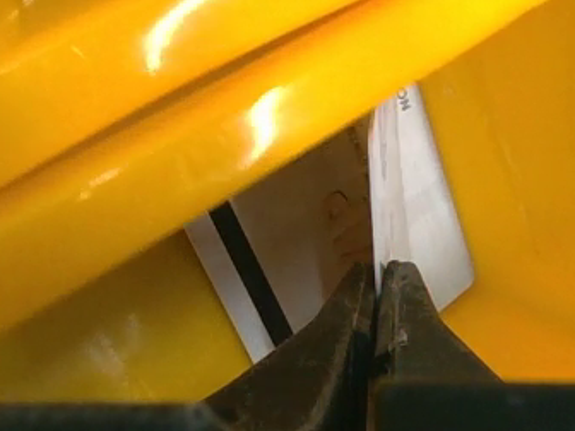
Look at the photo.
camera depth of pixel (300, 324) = 17.9 centimetres
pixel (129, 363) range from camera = 16.3 centimetres
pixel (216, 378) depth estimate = 17.4 centimetres
